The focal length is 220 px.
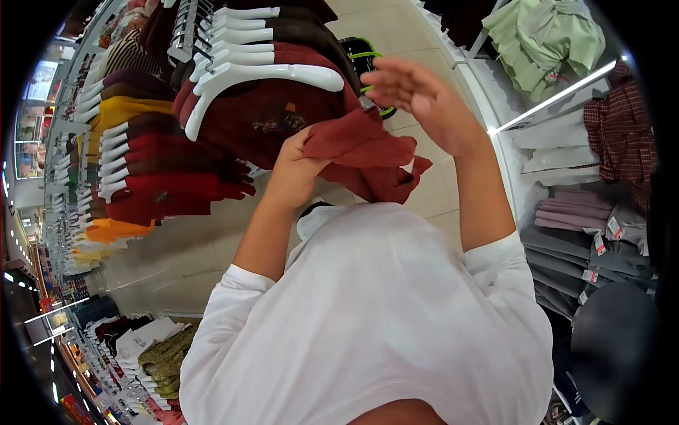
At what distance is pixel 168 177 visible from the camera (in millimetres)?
567

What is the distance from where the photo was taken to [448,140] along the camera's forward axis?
0.213 m

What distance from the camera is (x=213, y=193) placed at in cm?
73.2

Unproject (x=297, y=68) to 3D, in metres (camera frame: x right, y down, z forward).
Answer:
(-0.061, -0.258, 0.303)

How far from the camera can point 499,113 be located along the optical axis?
88.6 centimetres

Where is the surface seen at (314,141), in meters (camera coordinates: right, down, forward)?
(-0.019, -0.078, 0.207)

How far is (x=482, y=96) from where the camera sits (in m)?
0.927

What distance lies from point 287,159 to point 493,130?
1.353 m

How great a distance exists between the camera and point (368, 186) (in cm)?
35.0

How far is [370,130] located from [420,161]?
1.729 ft

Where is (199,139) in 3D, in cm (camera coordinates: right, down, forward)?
(-39.8, -24.1, 52.7)

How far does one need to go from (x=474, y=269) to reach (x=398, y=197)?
0.257 meters

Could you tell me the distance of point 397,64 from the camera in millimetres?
178

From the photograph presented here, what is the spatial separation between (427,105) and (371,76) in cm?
8.8

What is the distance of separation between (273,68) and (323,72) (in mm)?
86

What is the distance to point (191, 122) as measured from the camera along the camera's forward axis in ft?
1.203

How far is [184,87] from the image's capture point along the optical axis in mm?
326
